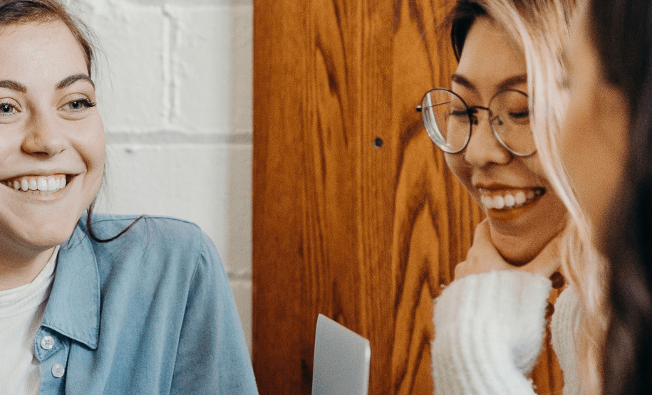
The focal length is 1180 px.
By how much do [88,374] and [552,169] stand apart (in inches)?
23.5

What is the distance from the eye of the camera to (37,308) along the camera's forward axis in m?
1.46

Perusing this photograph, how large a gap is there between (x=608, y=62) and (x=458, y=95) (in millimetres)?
642

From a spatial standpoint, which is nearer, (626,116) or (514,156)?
(626,116)

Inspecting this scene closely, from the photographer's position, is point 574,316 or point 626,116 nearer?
point 626,116

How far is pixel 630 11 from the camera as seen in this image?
708 mm

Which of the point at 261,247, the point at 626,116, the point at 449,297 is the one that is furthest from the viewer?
the point at 261,247

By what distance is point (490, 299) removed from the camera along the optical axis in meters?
1.23

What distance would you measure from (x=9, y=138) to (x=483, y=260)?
0.57 meters

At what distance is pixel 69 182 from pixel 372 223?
0.44 meters

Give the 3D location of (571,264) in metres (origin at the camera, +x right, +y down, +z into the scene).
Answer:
(0.25, 0.07, 1.29)

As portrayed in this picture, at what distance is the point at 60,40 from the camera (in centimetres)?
143

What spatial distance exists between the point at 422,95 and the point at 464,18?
0.84 ft

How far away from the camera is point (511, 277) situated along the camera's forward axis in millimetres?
1278

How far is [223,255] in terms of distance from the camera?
1.69 meters

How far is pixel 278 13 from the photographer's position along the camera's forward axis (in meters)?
1.65

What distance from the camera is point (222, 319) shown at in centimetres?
151

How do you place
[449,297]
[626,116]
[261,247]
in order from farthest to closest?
[261,247] > [449,297] > [626,116]

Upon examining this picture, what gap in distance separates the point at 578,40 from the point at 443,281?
3.03 feet

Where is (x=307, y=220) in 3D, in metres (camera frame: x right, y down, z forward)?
(-0.03, 0.03, 1.66)

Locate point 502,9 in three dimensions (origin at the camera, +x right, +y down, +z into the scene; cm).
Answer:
(18, -20, 131)

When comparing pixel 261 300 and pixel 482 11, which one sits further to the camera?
pixel 261 300

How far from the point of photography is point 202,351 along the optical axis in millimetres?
1495
